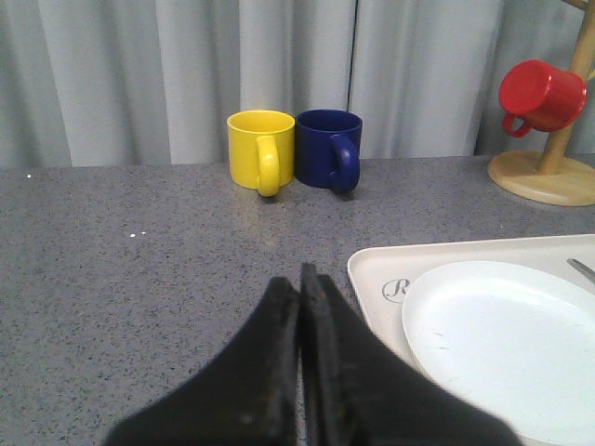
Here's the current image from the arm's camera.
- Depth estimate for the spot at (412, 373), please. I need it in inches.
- 2.8in
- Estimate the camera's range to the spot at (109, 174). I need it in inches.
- 24.8in
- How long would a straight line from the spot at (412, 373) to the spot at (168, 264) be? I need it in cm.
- 41.4cm
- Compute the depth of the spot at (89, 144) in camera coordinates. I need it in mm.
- 639mm
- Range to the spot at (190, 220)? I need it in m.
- 0.530m
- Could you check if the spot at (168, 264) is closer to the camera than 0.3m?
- No
